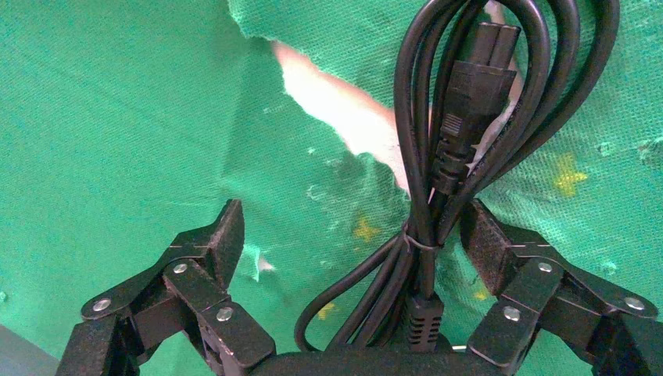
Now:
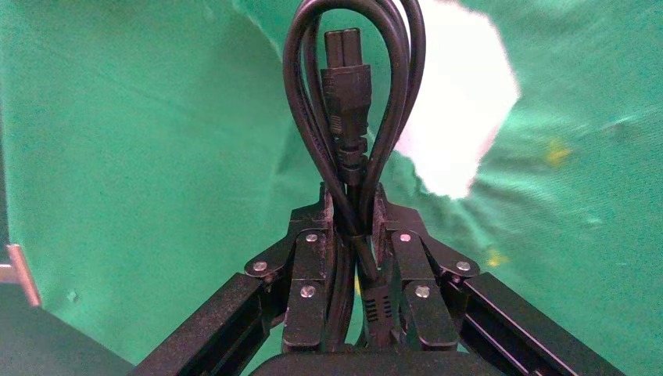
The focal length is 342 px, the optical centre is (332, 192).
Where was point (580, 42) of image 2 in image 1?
out of view
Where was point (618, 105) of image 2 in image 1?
out of view
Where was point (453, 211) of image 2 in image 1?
hidden
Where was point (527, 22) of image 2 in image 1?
out of view
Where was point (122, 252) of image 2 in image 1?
[49, 252]
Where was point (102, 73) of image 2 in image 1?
out of view
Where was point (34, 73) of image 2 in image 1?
out of view
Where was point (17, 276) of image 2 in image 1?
out of view
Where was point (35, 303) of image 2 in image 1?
out of view
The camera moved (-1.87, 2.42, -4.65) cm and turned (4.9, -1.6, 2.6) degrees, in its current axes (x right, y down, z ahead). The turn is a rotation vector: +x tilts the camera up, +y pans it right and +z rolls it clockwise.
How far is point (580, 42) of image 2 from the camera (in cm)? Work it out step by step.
Match in image 1: out of view, so can't triangulate
Depth by eye ≈ 17.1 cm
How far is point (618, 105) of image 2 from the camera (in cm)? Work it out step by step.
Match in image 1: out of view, so can't triangulate
Depth by eye ≈ 17.6 cm
